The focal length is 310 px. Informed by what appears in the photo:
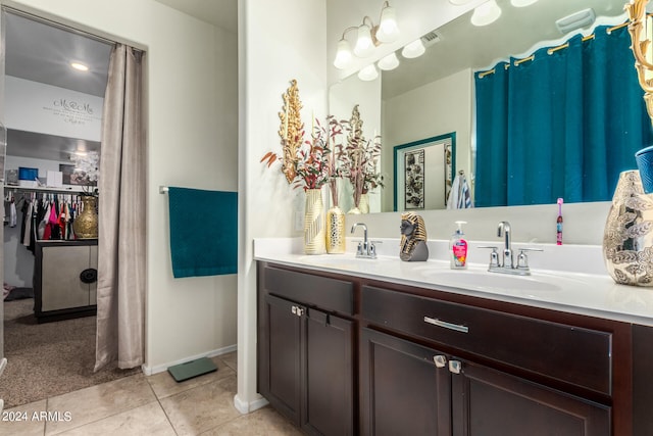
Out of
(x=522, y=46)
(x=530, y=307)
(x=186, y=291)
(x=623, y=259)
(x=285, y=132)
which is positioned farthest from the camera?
(x=186, y=291)

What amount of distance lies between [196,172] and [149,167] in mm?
319

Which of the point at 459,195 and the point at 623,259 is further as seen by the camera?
the point at 459,195

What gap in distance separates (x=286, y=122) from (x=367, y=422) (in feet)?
5.08

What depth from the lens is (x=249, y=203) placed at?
1.71 meters

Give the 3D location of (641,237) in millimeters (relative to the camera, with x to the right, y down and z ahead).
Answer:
(821, 51, 807)

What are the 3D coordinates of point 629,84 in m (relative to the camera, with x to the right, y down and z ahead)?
(1.00, -0.44, 1.03)

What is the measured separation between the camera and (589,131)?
3.61 ft

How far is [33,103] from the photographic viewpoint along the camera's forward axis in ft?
10.8

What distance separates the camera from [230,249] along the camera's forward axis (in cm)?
237

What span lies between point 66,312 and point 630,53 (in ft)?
14.8

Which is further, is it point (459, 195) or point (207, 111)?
point (207, 111)

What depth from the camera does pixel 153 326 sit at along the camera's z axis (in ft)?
6.94

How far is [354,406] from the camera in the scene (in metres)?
1.12

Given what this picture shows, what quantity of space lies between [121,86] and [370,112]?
1.71 m

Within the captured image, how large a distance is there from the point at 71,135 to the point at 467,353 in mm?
4357

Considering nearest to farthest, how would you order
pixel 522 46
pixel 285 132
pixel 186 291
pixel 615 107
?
pixel 615 107
pixel 522 46
pixel 285 132
pixel 186 291

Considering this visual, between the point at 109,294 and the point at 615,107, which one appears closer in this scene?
the point at 615,107

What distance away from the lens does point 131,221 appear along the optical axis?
83.4 inches

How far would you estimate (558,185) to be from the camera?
1.16m

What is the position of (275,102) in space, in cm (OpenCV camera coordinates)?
(-30, -68, 183)

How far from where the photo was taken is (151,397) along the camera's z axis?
1.79m

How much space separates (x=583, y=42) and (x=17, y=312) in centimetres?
510
